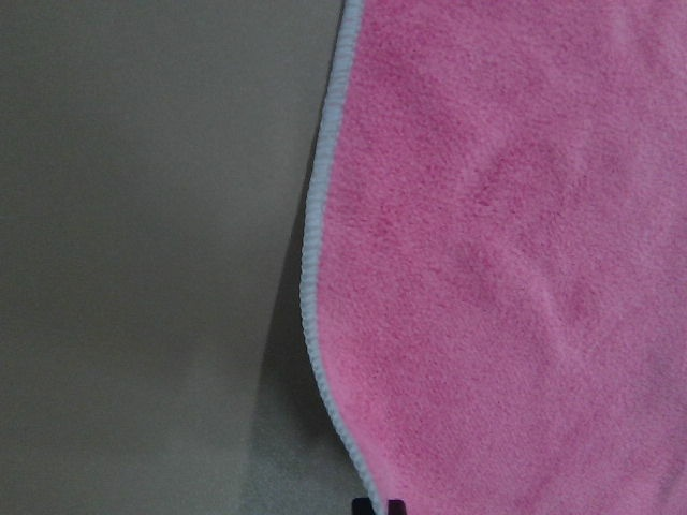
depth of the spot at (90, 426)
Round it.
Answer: 15 centimetres
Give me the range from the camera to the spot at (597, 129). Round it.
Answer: 20 centimetres
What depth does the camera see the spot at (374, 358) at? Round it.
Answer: 18 centimetres
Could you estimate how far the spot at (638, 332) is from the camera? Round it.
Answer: 22 centimetres
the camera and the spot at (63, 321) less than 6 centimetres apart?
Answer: no
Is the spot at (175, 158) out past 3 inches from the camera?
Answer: yes
